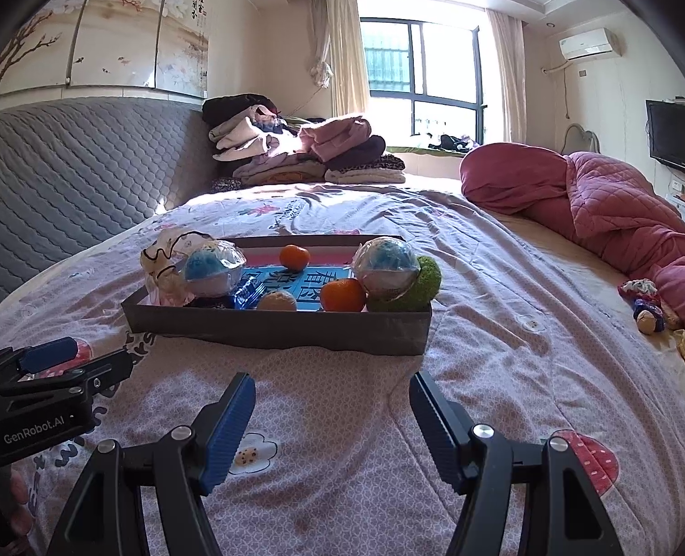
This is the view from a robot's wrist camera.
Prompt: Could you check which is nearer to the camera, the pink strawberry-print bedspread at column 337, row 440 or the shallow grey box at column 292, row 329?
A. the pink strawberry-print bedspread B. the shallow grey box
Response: A

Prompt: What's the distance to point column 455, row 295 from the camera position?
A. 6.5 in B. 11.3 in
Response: B

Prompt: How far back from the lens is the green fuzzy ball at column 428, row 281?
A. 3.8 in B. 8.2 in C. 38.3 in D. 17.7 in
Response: B

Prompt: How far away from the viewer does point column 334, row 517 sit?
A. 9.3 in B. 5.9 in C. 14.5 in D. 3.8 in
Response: D

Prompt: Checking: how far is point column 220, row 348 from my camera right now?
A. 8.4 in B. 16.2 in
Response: A

